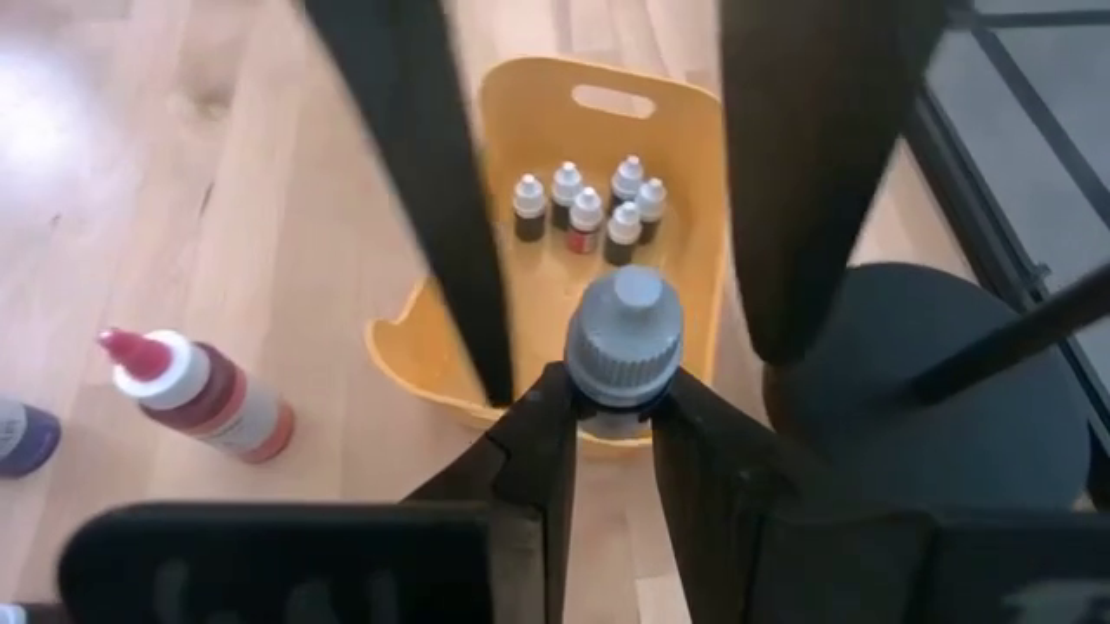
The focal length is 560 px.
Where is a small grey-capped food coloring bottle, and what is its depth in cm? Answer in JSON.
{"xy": [621, 347], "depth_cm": 8.3}
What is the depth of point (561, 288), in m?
0.332
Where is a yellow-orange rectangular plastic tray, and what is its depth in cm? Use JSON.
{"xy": [685, 104], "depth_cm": 31.2}
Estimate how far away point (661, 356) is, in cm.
8.5
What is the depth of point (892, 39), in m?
0.066
